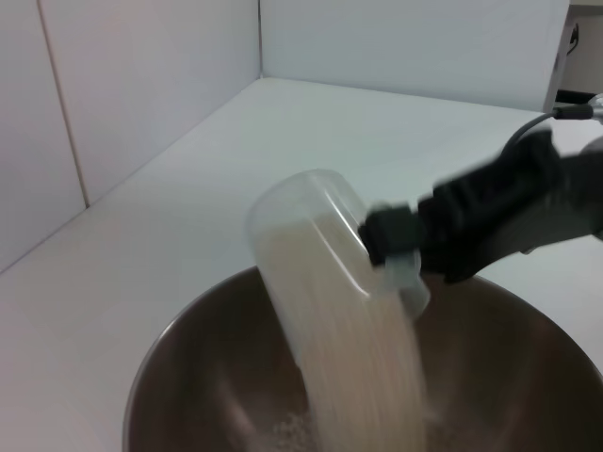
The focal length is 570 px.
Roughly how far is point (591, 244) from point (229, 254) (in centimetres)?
31.4

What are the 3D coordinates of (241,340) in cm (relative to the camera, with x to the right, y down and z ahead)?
(-3.2, 6.6, 33.9)

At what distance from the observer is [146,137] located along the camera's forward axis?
62.3 centimetres

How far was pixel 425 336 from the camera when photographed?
13.95 inches

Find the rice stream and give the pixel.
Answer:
[353, 367]

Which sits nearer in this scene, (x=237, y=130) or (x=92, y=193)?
(x=92, y=193)

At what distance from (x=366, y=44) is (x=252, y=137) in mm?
224

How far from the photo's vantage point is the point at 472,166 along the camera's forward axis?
0.622 meters

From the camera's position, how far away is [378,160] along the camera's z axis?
635mm

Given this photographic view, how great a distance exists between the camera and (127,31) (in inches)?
21.96

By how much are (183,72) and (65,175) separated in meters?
0.205

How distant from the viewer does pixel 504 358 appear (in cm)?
32.6

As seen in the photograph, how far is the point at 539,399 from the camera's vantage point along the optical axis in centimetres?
30.7

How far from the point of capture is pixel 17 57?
44.7cm

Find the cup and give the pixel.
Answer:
(301, 212)

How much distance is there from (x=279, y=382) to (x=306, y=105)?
0.483 metres

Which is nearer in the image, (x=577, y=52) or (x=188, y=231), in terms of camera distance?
(x=188, y=231)

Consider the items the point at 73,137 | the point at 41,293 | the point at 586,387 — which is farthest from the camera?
the point at 73,137

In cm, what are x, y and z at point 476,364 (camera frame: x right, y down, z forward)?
(10.6, 8.0, 33.9)
